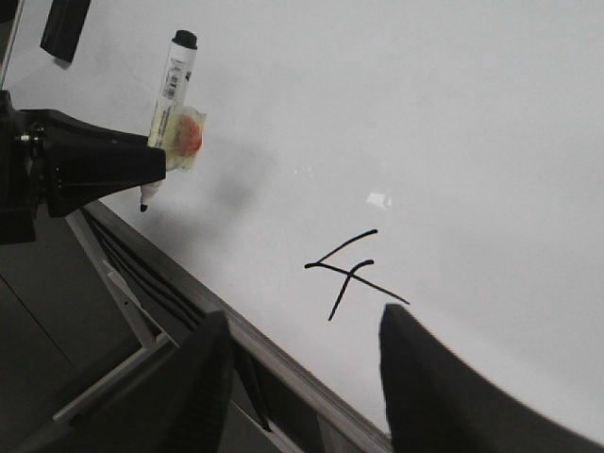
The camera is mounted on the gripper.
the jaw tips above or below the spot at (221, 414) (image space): Above.
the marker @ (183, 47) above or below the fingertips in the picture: Above.
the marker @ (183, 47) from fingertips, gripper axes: Left: 7.6 cm, up: 6.8 cm, forward: 21.9 cm.
